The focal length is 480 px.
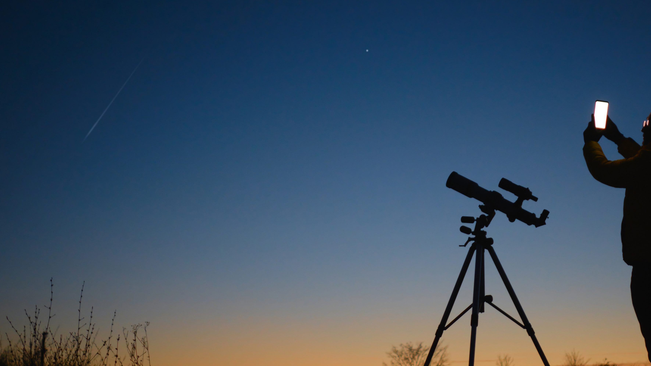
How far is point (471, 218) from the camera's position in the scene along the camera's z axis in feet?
12.2

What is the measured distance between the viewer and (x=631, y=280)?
2.65 m

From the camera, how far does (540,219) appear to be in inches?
139

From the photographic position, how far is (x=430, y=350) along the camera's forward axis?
3853 mm

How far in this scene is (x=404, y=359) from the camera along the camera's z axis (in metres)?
35.6

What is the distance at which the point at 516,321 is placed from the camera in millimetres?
3532

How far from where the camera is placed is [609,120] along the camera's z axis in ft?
11.1

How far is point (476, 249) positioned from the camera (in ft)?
12.0
